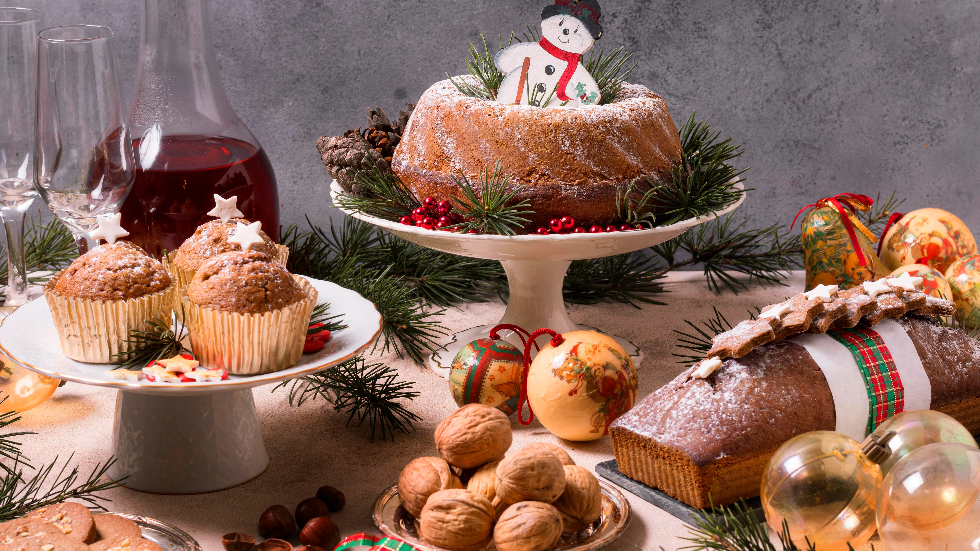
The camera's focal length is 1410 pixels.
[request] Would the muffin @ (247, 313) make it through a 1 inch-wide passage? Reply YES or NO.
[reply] NO
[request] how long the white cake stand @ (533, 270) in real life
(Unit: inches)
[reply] 10.7 inches
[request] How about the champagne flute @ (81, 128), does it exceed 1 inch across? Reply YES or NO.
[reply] YES
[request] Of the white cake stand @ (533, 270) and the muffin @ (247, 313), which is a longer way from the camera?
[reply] the white cake stand
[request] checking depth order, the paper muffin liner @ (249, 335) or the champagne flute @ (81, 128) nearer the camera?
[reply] the paper muffin liner
